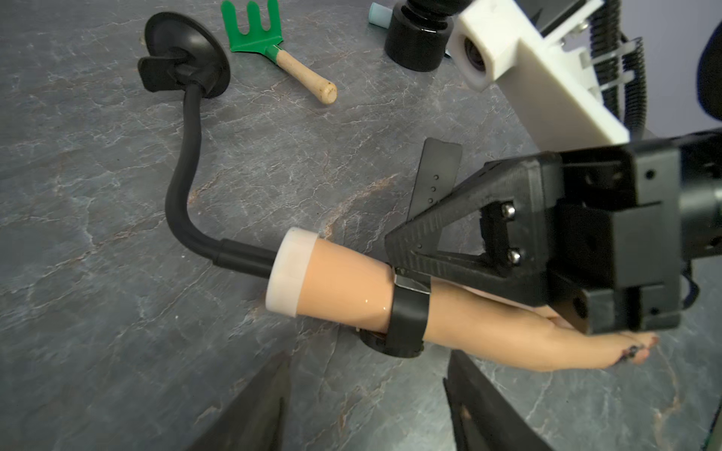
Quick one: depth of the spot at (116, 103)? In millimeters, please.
It's roughly 233 millimeters from the lens.
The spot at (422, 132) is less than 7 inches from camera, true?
No.
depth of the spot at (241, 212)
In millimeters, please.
Around 205 millimeters.
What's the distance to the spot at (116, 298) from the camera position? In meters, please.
0.159 meters, roughly.
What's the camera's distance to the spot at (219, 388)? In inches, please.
Close to 5.8 inches.
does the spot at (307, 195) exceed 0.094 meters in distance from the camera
Yes.
